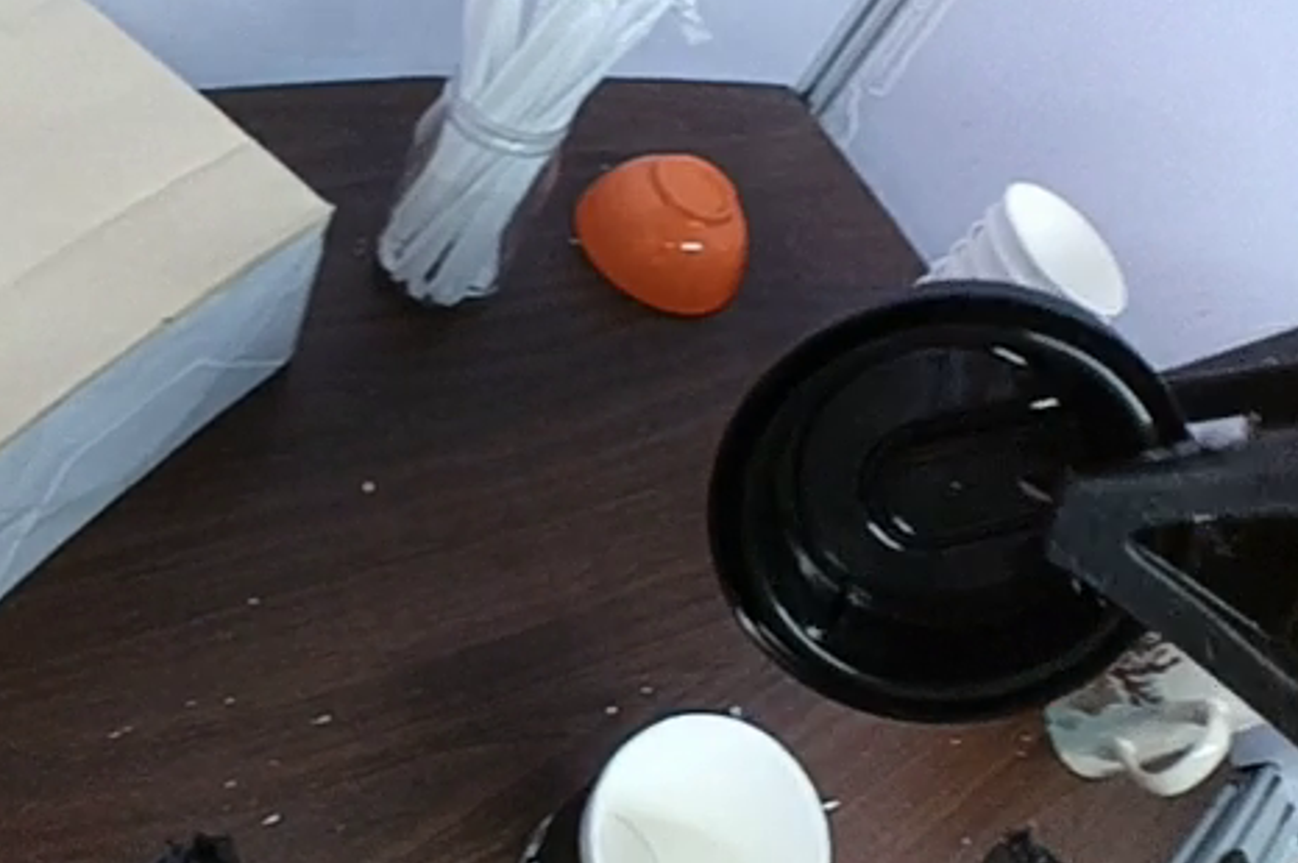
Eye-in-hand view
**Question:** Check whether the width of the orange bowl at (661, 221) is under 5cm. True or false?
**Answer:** False.

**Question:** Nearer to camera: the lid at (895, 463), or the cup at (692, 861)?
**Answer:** lid

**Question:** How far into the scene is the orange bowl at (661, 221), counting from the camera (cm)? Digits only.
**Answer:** 54.8

